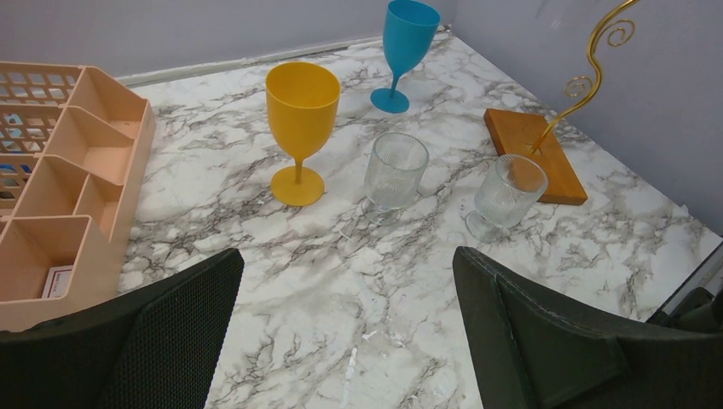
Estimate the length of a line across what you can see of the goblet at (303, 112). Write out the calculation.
Physical size ≈ 18.4 cm
Edges: (303, 62), (303, 205)
Size in pixels = 205 − 62 = 143 px
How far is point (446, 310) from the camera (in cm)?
44.3
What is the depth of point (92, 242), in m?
0.339
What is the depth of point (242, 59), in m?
0.698
